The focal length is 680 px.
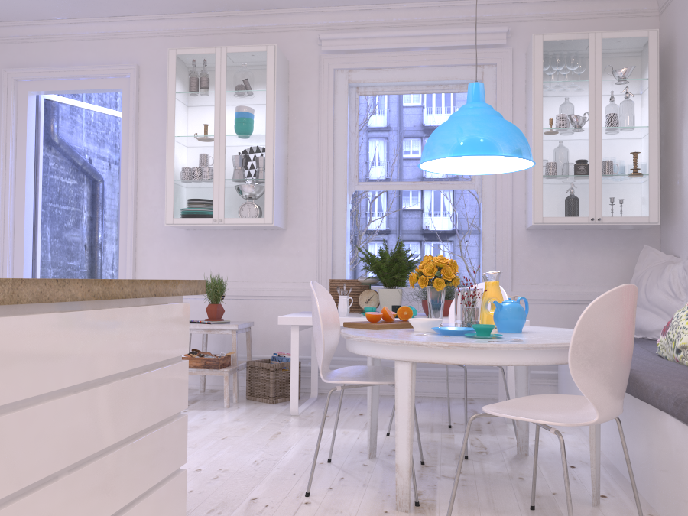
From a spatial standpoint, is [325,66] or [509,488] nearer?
[509,488]

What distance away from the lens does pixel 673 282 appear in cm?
429

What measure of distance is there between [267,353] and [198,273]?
2.74 ft

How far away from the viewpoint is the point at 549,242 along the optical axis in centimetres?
494

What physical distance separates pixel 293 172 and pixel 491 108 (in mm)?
2286

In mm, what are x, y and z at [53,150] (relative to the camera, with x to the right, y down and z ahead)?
(-2537, -940, 5949)

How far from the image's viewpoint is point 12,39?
222 inches

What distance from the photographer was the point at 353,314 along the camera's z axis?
452 cm

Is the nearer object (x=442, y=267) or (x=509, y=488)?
(x=509, y=488)

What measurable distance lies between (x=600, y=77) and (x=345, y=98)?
1.85m

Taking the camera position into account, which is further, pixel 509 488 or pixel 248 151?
pixel 248 151

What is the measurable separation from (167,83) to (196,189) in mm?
824

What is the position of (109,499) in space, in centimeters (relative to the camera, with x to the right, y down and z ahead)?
(-52, 53, 149)

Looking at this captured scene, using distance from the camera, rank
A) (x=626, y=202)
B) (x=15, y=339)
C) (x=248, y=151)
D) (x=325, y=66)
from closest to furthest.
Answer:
(x=15, y=339) → (x=626, y=202) → (x=248, y=151) → (x=325, y=66)

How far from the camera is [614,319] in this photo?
6.40ft

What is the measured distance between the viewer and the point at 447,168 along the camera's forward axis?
356 centimetres

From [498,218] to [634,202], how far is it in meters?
0.95

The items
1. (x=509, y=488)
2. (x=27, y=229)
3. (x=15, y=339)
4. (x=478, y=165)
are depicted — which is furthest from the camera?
(x=27, y=229)

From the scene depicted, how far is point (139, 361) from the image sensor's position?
5.37 feet

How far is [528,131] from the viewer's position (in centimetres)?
482

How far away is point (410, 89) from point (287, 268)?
1.69m

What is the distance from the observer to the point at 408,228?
8438 millimetres

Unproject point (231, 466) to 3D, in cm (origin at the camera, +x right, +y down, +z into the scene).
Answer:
(-51, 94, 306)
